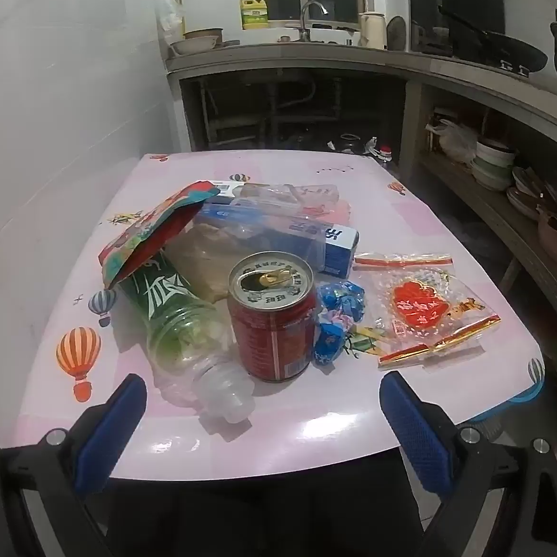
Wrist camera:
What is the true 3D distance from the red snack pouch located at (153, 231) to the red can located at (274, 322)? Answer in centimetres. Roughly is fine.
12 cm

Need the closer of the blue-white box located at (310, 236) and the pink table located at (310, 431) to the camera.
The pink table

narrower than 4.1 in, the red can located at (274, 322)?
Yep

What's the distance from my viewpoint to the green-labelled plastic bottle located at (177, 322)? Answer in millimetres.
202 mm

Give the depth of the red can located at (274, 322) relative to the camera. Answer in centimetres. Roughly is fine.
18 cm

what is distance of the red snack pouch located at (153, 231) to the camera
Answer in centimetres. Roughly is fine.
21 cm

